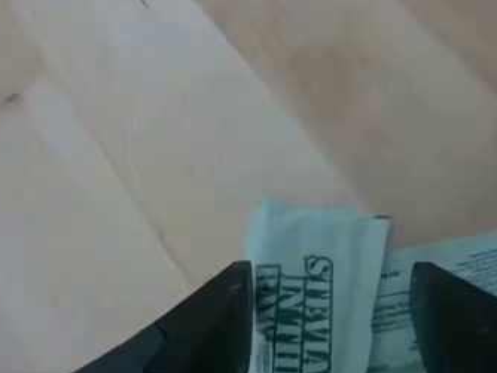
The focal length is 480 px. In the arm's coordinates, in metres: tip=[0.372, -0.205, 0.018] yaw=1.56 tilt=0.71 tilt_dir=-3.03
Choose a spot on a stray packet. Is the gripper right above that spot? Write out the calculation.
Stray packet: at (313, 247)
Spot straight below the gripper: (334, 283)
Offset right in the image: about -0.004 m
Offset up in the image: about 0.008 m
Image right, in the arm's axes = (cos(yaw), sin(yaw)) = (cos(1.56), sin(1.56)) = (0.011, 1.000)
Image up, in the arm's axes = (-sin(yaw), cos(yaw)) = (-1.000, 0.011)
Move = offset right * image right + offset up * image up = -0.004 * (0.011, 1.000) + 0.008 * (-1.000, 0.011) = (-0.008, -0.004) m
Goal = tip + move = (0.372, -0.205) + (-0.008, -0.004) = (0.364, -0.209) m
Length of the move = sqrt((-0.008)^2 + (-0.004)^2) = 0.009 m
Lined up (within 0.02 m)? 0.009 < 0.02, so yes
